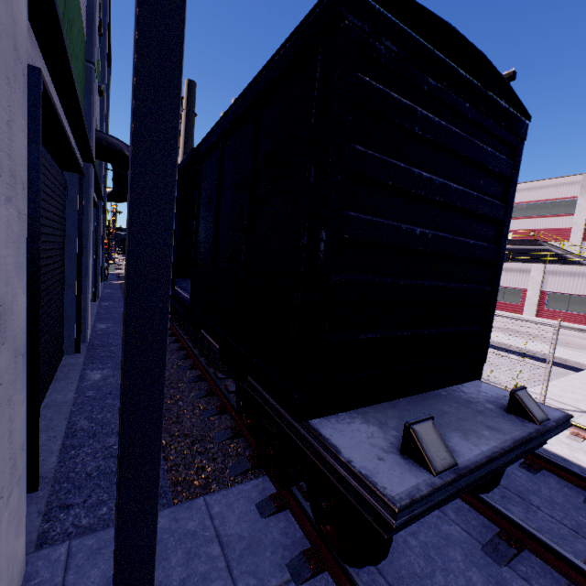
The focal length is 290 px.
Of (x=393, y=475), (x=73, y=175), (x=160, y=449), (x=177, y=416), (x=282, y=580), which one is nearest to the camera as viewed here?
(x=160, y=449)

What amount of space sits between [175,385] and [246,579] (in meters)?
4.30

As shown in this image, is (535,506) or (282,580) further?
(535,506)

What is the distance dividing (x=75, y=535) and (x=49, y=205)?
514 cm

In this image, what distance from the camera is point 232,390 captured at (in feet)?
20.1

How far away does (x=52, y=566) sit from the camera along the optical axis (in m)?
2.55

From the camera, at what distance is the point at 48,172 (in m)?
5.06

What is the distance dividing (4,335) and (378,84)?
3257 millimetres

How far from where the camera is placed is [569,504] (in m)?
3.91

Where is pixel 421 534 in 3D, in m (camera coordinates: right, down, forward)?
(1.42, 2.66, 3.23)

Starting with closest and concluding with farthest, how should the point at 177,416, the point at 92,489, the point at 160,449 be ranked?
the point at 160,449 < the point at 92,489 < the point at 177,416

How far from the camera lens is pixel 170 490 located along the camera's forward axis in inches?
144

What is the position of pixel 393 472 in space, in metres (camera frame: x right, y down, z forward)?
(0.68, 1.22, 2.00)

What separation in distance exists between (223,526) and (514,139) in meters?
5.55

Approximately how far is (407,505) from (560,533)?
11.0 ft

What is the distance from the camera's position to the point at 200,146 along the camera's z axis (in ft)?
18.2

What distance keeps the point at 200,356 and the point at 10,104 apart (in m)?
6.26

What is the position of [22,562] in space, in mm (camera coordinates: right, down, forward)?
(-2220, 2213, 2404)

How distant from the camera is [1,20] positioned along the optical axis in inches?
63.4

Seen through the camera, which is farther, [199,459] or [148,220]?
[199,459]

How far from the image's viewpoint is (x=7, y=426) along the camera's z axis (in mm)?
1939

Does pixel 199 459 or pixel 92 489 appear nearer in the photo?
pixel 92 489

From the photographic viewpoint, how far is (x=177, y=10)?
119 cm
